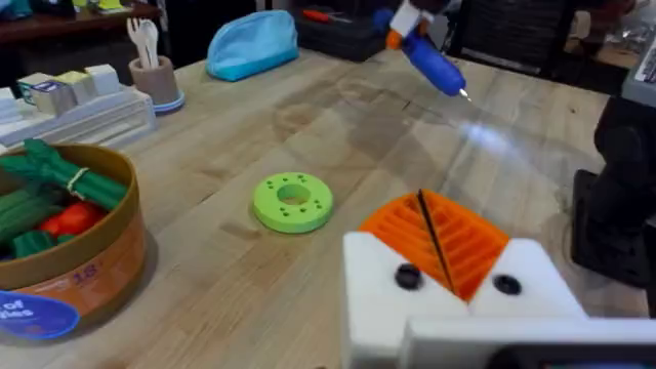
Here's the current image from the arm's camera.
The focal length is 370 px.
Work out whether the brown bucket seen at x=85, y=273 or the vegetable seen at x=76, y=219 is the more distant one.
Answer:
The vegetable is further.
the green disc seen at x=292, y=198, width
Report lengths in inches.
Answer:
Close to 3.4 in.
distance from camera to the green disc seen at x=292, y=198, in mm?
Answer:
That's 433 mm.
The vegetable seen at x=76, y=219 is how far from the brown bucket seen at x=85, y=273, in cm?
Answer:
Close to 6.3 cm.
